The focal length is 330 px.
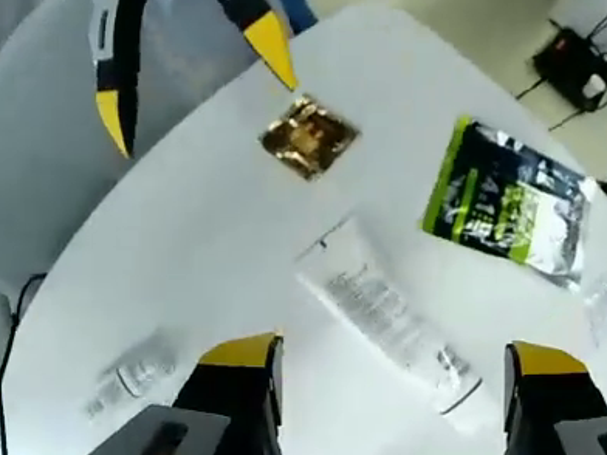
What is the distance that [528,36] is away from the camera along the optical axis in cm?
104.8

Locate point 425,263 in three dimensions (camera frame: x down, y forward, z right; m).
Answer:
(0.029, 0.233, 0.090)

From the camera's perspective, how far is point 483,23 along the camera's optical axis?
1.083m

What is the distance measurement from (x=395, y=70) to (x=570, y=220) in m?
0.215

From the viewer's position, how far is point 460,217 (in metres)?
0.232

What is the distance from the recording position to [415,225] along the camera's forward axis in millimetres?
239

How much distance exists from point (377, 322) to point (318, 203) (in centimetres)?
9.8

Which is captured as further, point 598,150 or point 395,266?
point 598,150

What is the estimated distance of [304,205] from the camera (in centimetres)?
25.0

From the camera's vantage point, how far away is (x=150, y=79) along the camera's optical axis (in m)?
0.268

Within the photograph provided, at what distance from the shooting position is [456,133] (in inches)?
9.74

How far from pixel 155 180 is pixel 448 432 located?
319 millimetres

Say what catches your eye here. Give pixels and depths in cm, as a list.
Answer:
- glossy green-and-black pouch (508, 197): 23.0 cm

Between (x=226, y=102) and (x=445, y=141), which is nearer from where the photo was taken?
(x=445, y=141)

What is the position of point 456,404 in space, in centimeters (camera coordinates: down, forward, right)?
(12.9, 18.9, 9.7)

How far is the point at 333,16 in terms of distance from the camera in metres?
0.285

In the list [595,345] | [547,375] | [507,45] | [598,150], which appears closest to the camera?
[547,375]

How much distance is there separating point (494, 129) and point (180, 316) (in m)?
0.310
